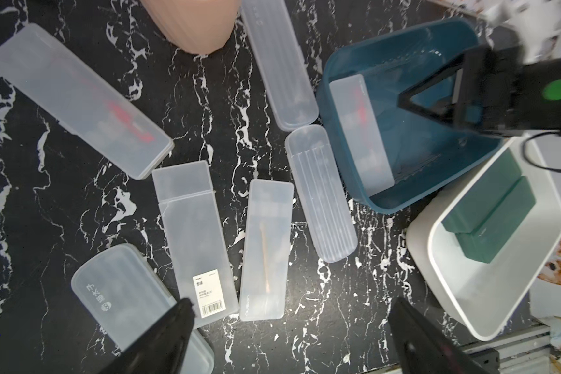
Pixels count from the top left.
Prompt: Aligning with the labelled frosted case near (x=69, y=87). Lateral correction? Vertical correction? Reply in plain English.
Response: Jog 27.1 centimetres to the left and 6.9 centimetres up.

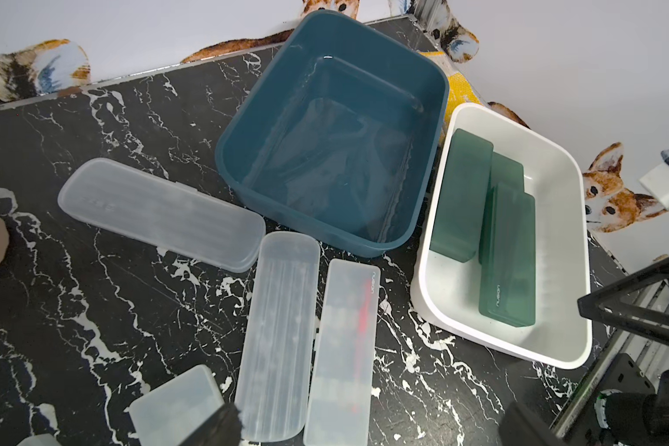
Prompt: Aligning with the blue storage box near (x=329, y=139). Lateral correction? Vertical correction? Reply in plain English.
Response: Jog 6.9 centimetres to the left and 3.1 centimetres up.

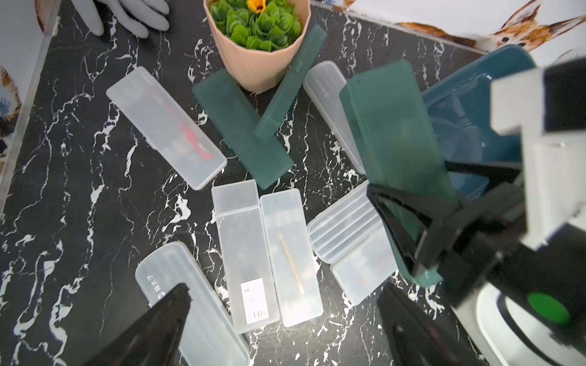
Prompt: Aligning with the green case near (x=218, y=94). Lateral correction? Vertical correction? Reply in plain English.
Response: Jog 11.0 centimetres to the left and 5.1 centimetres up.

